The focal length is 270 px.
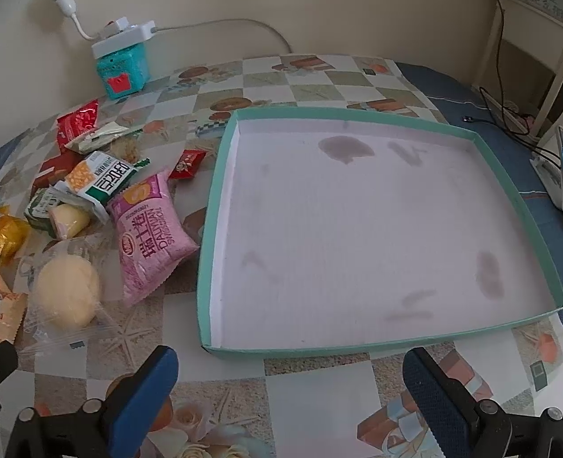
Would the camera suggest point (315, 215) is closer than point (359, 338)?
No

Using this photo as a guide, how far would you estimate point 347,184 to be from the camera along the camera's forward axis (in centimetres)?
23.6

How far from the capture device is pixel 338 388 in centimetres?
13.9

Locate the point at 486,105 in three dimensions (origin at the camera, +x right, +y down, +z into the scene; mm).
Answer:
(406, -270, 397)

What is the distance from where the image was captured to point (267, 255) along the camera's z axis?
0.634ft

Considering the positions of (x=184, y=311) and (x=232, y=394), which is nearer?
(x=232, y=394)

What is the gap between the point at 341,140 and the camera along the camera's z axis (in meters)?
0.275

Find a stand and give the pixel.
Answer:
[551, 183]

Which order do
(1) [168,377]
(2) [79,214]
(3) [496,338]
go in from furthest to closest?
1. (2) [79,214]
2. (3) [496,338]
3. (1) [168,377]

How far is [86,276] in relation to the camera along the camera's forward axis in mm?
160

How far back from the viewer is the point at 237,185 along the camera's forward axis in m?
0.235

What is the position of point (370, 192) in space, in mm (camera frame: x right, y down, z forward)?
(77, -33, 231)

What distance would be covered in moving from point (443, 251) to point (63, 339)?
316mm

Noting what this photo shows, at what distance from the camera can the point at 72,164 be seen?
250 mm

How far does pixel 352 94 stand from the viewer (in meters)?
0.351

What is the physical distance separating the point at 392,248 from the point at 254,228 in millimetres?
106

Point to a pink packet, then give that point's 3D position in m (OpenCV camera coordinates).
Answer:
(150, 234), at (-0.086, 0.001, 0.165)

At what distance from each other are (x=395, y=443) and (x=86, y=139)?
38.3 cm

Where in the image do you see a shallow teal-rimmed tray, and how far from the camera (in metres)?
[212, 239], 0.171 metres

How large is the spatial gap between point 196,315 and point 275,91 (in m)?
0.317
